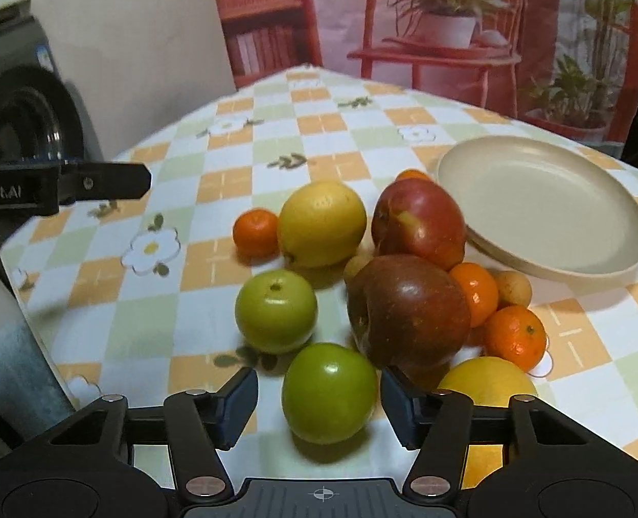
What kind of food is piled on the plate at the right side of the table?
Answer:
None; the plate is empty.
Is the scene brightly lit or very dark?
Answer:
It is brightly lit.
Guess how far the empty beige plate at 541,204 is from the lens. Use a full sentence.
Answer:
Relative to the camera, the empty beige plate at 541,204 sits at a depth of 11.6 inches.
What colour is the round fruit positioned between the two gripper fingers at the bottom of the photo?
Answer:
The fruit between the gripper fingers is green.
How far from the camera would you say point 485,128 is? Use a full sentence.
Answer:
The distance between the lens and point 485,128 is 16.4 inches.
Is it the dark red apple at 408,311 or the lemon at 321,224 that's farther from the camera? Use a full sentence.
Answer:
In this photo, of the dark red apple at 408,311 and the lemon at 321,224, the more distant one is the lemon.
